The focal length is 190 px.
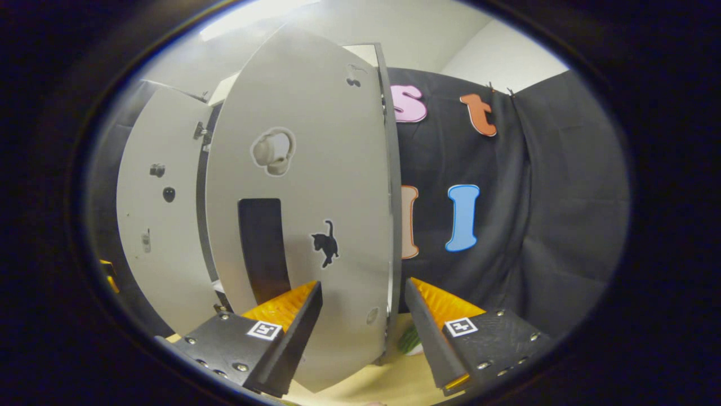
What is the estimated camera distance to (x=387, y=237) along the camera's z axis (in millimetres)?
287

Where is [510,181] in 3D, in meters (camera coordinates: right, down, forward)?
(0.699, -0.138, 0.630)

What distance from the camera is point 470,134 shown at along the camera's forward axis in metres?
0.62

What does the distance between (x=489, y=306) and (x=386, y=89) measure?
1.21 metres

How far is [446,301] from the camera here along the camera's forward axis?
3.81 inches

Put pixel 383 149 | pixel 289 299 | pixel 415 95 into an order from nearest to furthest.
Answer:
pixel 289 299, pixel 383 149, pixel 415 95

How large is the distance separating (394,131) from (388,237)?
20.6 cm

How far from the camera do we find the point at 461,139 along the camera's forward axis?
0.63m

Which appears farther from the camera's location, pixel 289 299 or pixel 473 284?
pixel 473 284

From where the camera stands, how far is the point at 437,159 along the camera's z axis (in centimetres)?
63.7

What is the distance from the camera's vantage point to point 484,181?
64.2cm

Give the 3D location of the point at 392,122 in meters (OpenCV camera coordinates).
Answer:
(0.055, -0.169, 0.282)

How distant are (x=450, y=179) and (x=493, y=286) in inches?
27.42

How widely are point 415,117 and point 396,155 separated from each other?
0.49 metres

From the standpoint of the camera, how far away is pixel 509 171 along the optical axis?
24.68 inches

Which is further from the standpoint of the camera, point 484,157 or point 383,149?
point 484,157

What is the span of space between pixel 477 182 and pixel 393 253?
1.967 feet

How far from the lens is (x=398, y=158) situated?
0.28 meters

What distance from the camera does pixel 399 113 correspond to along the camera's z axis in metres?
0.62

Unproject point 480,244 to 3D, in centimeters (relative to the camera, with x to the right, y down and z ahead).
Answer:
(53.2, 18.7, 66.6)

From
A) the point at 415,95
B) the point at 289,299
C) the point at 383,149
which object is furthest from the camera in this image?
the point at 415,95

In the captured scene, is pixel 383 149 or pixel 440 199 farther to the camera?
pixel 440 199

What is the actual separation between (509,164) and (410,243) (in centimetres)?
64.7
